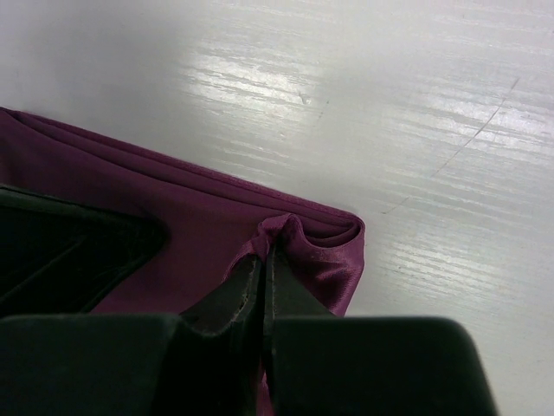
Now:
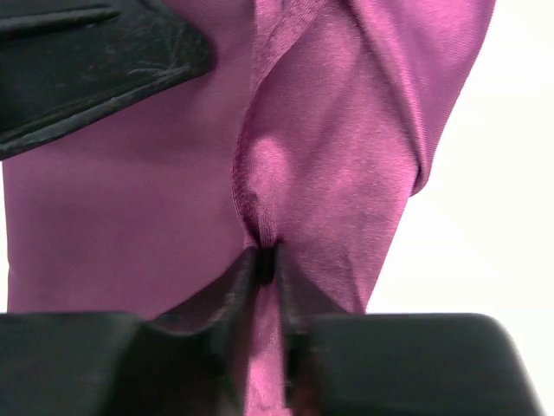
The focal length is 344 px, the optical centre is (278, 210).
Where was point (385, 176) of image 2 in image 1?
hidden
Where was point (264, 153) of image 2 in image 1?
hidden
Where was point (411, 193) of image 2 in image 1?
hidden
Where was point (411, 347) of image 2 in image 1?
on the gripper
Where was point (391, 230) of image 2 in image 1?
hidden
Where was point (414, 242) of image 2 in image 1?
hidden
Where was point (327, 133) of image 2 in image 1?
hidden
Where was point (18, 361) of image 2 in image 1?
on the gripper
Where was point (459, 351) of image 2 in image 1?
on the gripper
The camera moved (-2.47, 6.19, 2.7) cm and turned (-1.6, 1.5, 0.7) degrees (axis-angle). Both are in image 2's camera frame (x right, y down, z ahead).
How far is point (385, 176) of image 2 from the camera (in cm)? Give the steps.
Same point in image 1: hidden, so can't triangulate
Depth by eye ≈ 13.2 cm
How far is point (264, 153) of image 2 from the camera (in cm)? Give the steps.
Same point in image 1: hidden, so can't triangulate
Depth by eye ≈ 13.5 cm
